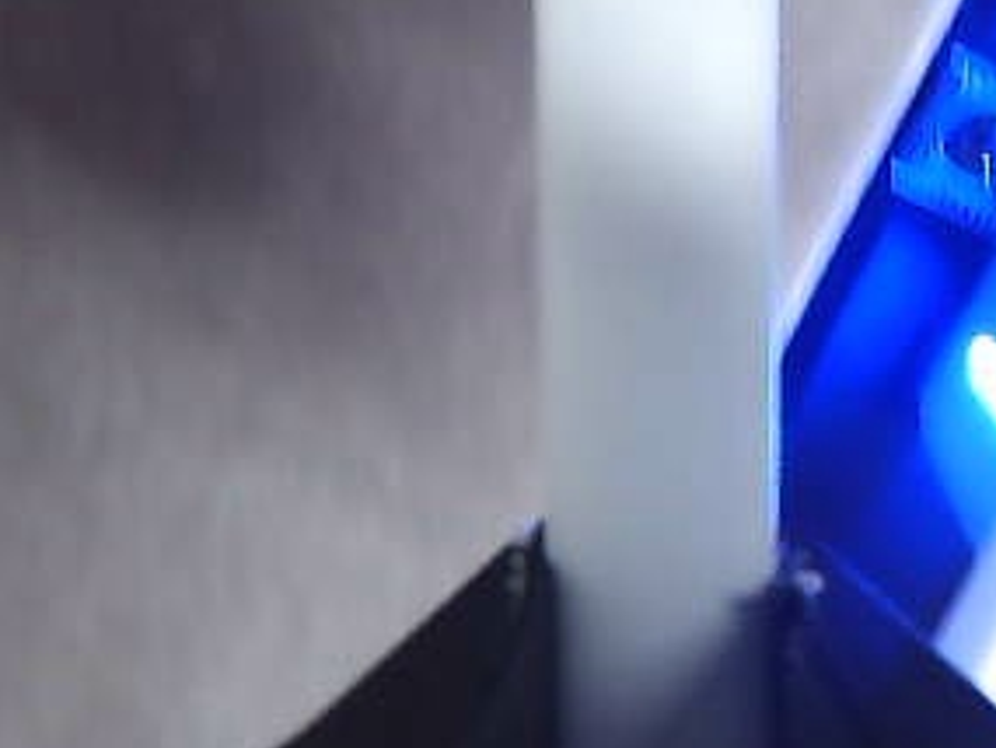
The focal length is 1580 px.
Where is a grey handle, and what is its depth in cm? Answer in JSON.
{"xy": [658, 124], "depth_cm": 11.1}
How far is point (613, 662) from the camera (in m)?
0.115
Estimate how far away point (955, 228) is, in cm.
86.0
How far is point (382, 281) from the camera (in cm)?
22.5
